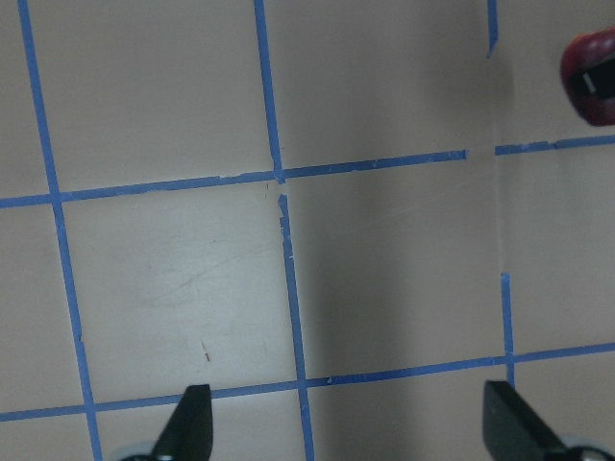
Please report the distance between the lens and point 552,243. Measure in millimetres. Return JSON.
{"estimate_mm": 498}
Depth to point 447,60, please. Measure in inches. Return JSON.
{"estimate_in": 18.5}
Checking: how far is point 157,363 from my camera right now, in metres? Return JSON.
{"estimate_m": 0.498}
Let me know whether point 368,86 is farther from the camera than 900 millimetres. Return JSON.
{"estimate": false}
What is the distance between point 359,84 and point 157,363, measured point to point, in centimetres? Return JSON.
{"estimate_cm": 37.8}
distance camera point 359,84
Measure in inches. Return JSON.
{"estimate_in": 18.5}
